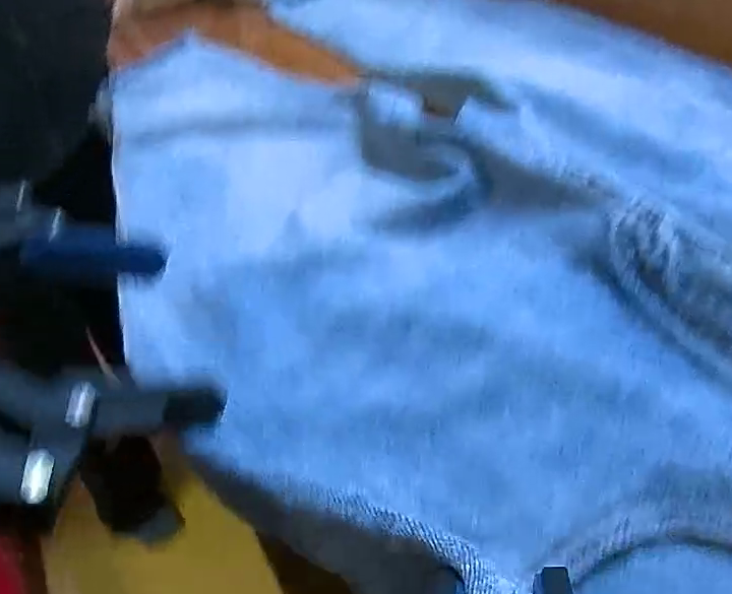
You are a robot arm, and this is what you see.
Operator: How far away from the viewer does the point at (250, 238) sit?
[A] 303 mm
[B] 142 mm
Robot: [A]
Operator: Looking at this photo, what's the depth of the point at (63, 535)?
[A] 4113 mm
[B] 7807 mm
[C] 1141 mm
[D] 2167 mm
Robot: [C]
Operator: Give me the depth of the point at (676, 276).
[A] 337 mm
[B] 556 mm
[C] 204 mm
[D] 918 mm
Robot: [C]
Operator: Which is further into the scene, the point at (417, 451) or the point at (720, 9)?
[A] the point at (720, 9)
[B] the point at (417, 451)
Robot: [A]
